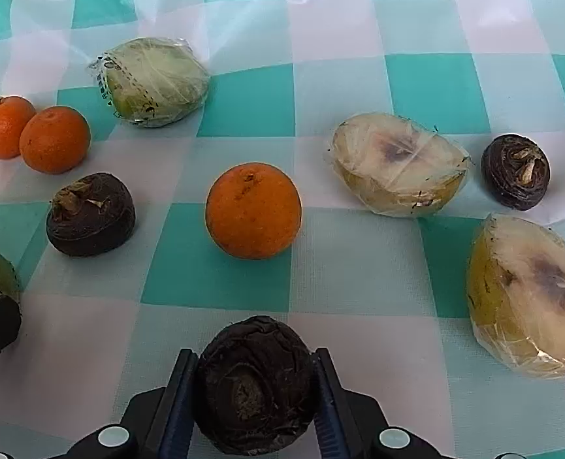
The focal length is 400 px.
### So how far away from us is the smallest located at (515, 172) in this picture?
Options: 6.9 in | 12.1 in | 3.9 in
6.9 in

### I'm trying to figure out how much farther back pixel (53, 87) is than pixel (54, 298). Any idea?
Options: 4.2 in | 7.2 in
4.2 in

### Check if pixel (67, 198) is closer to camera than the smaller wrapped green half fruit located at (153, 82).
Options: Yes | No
Yes

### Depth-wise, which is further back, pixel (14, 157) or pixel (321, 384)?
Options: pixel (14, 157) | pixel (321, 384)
pixel (14, 157)

